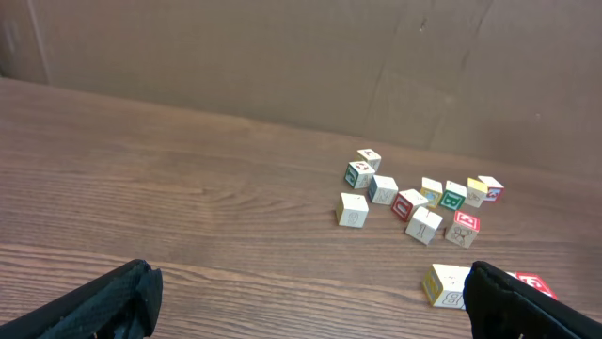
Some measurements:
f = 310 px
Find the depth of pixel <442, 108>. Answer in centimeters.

59.9 centimetres

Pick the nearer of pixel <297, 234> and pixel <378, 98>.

Pixel <297, 234>

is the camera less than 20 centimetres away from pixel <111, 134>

No

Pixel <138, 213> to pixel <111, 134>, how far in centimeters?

20.0 centimetres

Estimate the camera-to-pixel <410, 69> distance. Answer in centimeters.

56.0 centimetres

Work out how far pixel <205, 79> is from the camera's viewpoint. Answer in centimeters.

57.9 centimetres

